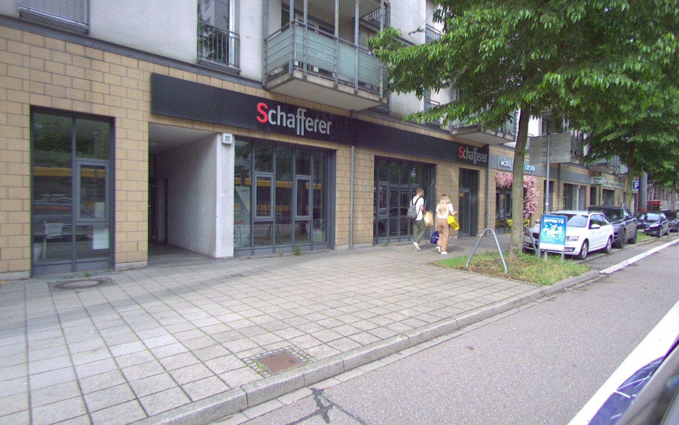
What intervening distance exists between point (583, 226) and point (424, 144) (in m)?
5.76

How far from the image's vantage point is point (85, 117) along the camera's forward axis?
7152 millimetres

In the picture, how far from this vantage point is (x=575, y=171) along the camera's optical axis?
25.3 metres

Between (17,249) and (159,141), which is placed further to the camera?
(159,141)

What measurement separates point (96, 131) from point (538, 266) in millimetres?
10876

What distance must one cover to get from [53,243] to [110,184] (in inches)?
99.6

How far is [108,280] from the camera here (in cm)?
637

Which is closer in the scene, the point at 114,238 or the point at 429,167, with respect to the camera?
the point at 114,238

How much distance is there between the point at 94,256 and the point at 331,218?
20.6 feet

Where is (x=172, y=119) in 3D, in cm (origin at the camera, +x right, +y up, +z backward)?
(-363, 194, -786)

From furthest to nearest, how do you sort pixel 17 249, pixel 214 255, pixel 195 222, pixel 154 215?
pixel 154 215, pixel 195 222, pixel 214 255, pixel 17 249

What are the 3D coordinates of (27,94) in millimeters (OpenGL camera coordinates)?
(-5450, 1982, -6260)

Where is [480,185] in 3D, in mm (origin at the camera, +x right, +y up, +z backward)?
(6471, 1164, -16859)

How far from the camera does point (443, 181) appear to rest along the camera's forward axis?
48.6 ft

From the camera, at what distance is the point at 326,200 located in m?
11.4

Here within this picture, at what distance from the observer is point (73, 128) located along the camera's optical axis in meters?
8.46

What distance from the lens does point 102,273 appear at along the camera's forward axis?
7045 mm

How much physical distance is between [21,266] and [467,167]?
15.8 m

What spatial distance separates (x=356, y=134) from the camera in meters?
11.3

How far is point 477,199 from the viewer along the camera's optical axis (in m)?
17.0

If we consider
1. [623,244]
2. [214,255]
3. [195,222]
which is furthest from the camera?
[623,244]

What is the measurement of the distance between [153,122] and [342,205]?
5.64 meters
